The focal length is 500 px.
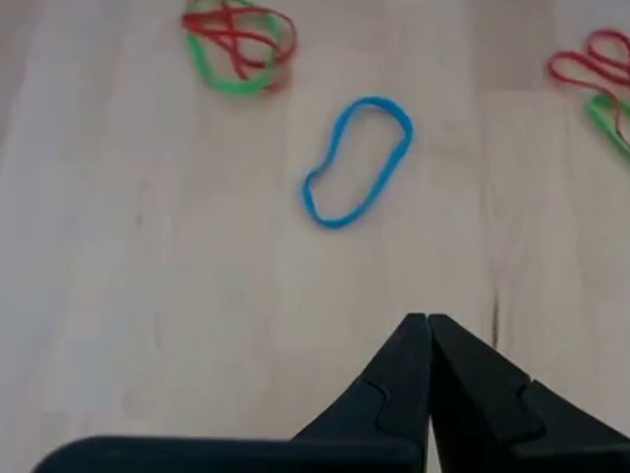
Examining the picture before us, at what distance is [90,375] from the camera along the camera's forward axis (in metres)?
0.217

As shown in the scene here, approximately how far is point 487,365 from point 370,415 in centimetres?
2.4

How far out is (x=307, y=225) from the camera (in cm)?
23.2

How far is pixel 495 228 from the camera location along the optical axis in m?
0.224

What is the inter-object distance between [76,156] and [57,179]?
0.046 ft

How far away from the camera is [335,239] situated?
0.229m

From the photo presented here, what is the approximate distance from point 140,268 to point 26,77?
0.418 ft

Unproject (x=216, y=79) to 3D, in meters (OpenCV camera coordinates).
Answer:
(-0.050, -0.080, 0.264)

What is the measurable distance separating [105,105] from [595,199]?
0.808ft

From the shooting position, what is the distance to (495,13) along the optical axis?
0.878 ft

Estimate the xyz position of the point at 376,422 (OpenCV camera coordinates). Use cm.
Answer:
(0.8, 2.3, 6.0)

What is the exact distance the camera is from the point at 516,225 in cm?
22.4

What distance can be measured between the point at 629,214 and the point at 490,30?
122 mm

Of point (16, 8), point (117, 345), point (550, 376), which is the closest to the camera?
point (550, 376)

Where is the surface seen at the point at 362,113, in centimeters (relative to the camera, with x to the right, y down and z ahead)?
(2.4, -6.2, 25.1)

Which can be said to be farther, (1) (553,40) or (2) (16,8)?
(2) (16,8)

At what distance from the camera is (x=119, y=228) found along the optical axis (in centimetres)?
24.0

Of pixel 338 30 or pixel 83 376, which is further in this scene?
pixel 338 30

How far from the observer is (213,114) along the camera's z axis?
25.8 centimetres

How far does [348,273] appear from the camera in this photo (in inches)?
8.76

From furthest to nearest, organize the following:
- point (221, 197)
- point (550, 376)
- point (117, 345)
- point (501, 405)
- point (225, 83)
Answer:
1. point (225, 83)
2. point (221, 197)
3. point (117, 345)
4. point (550, 376)
5. point (501, 405)

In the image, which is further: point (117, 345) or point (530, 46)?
point (530, 46)

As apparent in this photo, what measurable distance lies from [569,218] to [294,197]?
129mm
